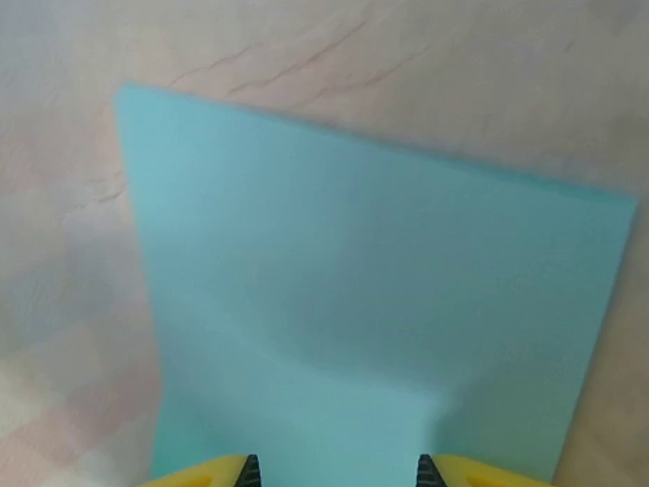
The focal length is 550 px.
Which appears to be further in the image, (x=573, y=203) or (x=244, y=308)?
(x=244, y=308)

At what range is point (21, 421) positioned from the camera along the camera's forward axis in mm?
232

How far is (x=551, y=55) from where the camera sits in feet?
0.205

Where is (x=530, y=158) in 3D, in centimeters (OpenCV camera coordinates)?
(2.5, -1.0, 6.8)

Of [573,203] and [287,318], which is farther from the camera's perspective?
[287,318]

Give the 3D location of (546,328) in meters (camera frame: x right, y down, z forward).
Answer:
(0.030, 0.012, 0.074)

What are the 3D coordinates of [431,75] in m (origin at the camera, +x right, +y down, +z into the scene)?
(0.014, -0.021, 0.072)

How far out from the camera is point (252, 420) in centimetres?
12.6

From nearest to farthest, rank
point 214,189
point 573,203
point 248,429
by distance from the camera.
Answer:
point 573,203
point 214,189
point 248,429

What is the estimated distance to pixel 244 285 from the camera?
0.109 meters

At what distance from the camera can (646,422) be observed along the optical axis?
70 mm

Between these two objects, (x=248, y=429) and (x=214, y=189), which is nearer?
(x=214, y=189)

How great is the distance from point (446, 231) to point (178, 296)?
0.230 feet

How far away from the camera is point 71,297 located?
15.8 centimetres

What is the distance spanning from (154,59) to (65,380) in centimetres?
12.9

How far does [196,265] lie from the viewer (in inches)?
4.57

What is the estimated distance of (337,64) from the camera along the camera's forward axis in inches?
3.12

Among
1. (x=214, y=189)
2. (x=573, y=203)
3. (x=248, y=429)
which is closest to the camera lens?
(x=573, y=203)

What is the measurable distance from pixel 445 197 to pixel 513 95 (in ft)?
0.053

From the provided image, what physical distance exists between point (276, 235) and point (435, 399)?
3.9cm

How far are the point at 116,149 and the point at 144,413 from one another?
0.263 feet

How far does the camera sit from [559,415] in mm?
78

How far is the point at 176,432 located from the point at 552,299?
0.115 meters
